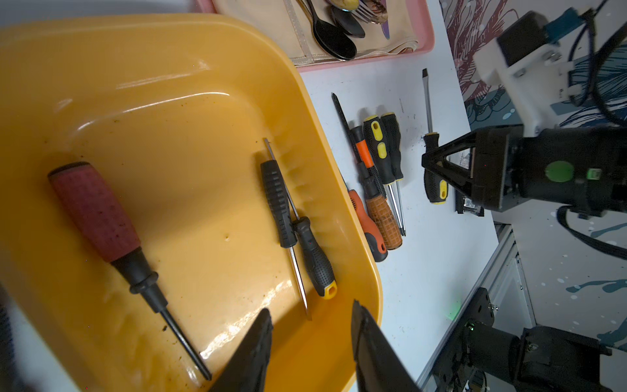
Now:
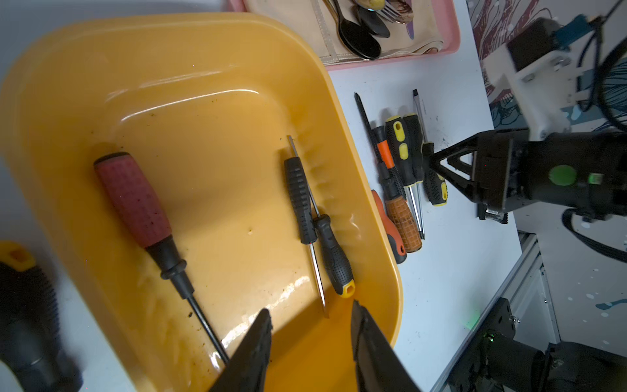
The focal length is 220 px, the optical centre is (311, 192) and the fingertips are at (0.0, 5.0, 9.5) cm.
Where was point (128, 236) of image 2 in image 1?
[90, 251]
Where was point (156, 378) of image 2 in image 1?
out of view
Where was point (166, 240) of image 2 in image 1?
[134, 253]
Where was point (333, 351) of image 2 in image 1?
[317, 353]
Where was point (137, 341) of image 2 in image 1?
[100, 364]
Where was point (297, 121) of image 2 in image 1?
[272, 123]
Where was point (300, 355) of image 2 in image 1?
[283, 360]
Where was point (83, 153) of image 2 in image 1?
[35, 165]
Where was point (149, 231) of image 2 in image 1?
[114, 244]
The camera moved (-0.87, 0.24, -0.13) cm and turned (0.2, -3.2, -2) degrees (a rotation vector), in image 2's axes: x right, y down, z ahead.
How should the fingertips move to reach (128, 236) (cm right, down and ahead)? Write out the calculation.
Same point in image 1: (90, 251)
Lens distortion: small
With the camera's turn undone = (90, 251) rotated by (-0.2, 3.2, 2) degrees = (111, 242)
Parallax in x = 111 - 128 = -17 px
Pixels from centre = 111 - 311 = -200 px
Depth = (focal length · move right - pixels from centre · move ahead) / parallax = (220 · (-0.87) - (-200) · (-0.13)) / (-17) = (-191.4 - 26) / (-17) = -217.4 / (-17) = 12.8 cm
Right of the camera ≈ -10.7 cm
Down from the camera ≈ 2.4 cm
From the fingertips = (right, down, depth) - fingertips = (-10.7, 2.4, 12.8) - (0.0, 5.0, 9.5) = (-10.7, -2.6, 3.3) cm
Is that point where the fingertips would close? no
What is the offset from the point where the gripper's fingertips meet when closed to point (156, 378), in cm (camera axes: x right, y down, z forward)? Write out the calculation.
Same point in image 1: out of view, so can't triangulate
Depth ≈ 10.4 cm
Right of the camera ≈ -7.4 cm
Down from the camera ≈ 8.3 cm
From the fingertips = (right, down, depth) - fingertips = (-7.4, 8.3, 10.4) - (0.0, 5.0, 9.5) = (-7.4, 3.3, 0.9) cm
Is that point where the fingertips would close? no
